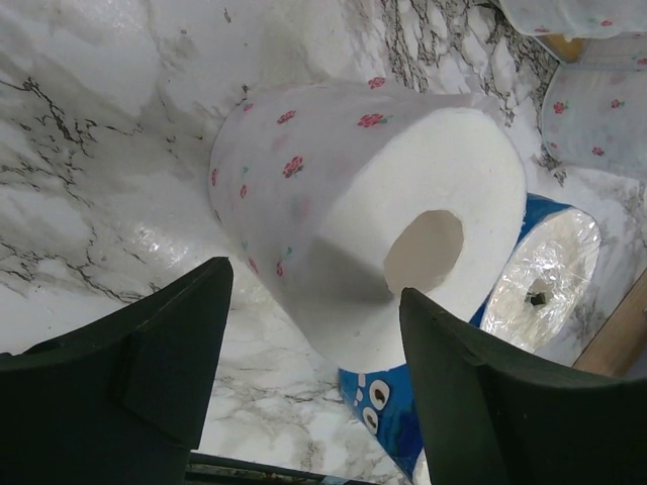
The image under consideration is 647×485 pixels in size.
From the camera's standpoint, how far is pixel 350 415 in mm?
373

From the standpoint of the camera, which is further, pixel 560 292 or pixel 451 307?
pixel 560 292

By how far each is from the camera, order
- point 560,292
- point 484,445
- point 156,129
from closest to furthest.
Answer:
1. point 484,445
2. point 156,129
3. point 560,292

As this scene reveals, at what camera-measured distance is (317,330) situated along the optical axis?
0.465 ft

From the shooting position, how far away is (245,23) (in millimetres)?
193

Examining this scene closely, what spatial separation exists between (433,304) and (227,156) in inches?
4.82

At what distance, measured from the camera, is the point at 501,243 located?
0.175 m

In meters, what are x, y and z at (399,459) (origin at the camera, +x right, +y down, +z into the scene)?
(0.052, 0.149, 0.277)

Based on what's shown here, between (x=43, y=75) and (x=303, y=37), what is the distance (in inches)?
4.80

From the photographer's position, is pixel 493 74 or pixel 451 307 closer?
pixel 451 307

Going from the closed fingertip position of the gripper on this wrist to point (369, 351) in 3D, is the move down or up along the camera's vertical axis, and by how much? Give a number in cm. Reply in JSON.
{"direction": "down", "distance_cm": 2.3}

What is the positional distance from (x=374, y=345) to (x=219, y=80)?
0.148m

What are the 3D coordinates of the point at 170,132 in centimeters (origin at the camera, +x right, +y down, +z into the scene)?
(-7.8, -5.7, 19.6)

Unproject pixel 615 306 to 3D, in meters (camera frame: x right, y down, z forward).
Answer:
(0.457, 0.094, 0.619)

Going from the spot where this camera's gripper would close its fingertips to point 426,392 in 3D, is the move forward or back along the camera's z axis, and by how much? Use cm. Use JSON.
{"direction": "back", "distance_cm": 4.2}

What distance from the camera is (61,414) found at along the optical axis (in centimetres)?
5.7

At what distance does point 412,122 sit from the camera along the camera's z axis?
12.5cm

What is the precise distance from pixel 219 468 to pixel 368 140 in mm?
298

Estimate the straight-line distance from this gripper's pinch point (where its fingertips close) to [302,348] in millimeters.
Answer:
167

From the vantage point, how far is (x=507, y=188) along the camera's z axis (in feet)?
0.525

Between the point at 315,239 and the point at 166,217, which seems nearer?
the point at 315,239

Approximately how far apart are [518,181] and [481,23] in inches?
6.42

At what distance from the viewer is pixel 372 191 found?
0.126m

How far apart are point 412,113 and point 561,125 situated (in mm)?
262

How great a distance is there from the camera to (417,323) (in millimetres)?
117

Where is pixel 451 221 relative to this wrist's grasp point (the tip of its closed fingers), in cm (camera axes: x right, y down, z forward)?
(5.6, -2.9, 0.7)

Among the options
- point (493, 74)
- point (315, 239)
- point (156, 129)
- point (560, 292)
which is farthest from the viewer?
point (493, 74)
